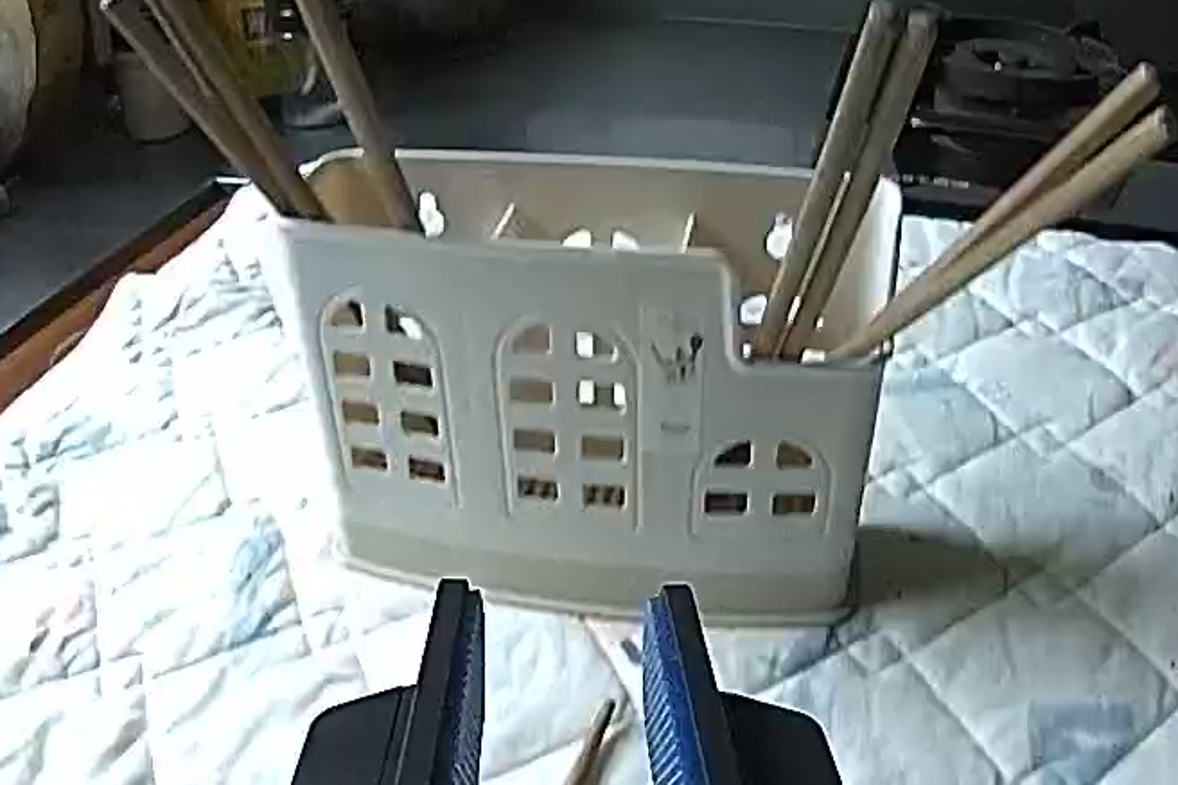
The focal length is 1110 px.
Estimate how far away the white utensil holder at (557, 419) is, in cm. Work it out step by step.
Physical size ≈ 18.4 cm
Edge pixels: (307, 370), (877, 400)
Size in the image = √((877 - 307)² + (400 - 370)²) = 571 px
Depth = focal length × physical size / size in the image = 1110 × 18.4 / 571 = 35.8 cm
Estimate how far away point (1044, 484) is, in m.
0.42
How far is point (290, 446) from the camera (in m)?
0.48
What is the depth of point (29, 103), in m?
0.78
